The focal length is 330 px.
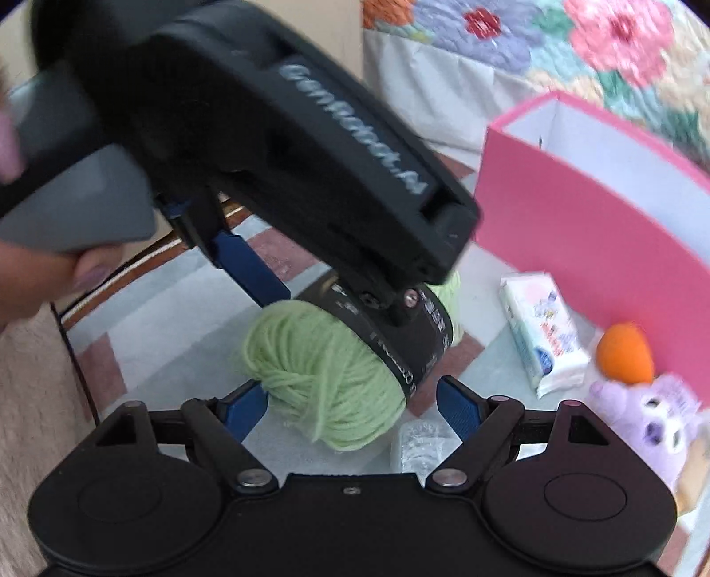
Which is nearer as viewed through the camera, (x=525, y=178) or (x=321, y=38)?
(x=525, y=178)

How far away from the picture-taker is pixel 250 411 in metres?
0.109

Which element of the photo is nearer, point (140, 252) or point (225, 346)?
point (225, 346)

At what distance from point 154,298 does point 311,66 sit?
253 millimetres

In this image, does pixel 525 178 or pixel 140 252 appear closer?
pixel 525 178

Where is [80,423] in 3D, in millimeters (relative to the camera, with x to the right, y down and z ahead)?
(-200, 86, 168)

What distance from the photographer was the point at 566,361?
0.177m

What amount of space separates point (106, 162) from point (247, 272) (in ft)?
0.337

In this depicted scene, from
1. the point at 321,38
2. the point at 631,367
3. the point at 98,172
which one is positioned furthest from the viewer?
the point at 321,38

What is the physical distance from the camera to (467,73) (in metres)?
0.325

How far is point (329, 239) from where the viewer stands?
0.075 meters

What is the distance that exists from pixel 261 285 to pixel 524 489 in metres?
0.153

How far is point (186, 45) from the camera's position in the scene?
38mm

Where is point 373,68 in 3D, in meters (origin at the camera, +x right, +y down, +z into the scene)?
(0.029, -0.328, 0.370)

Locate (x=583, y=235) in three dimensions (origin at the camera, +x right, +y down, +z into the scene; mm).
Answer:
(158, -48, 183)

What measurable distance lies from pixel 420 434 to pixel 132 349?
0.697 feet

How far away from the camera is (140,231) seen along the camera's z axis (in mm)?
83

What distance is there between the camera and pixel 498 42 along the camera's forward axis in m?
0.282

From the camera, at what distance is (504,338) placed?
0.216 m

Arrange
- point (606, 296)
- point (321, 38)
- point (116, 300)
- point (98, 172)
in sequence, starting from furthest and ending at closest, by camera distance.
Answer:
point (321, 38)
point (116, 300)
point (606, 296)
point (98, 172)

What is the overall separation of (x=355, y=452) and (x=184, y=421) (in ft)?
0.385

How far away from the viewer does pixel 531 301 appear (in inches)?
8.24

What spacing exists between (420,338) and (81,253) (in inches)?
5.47
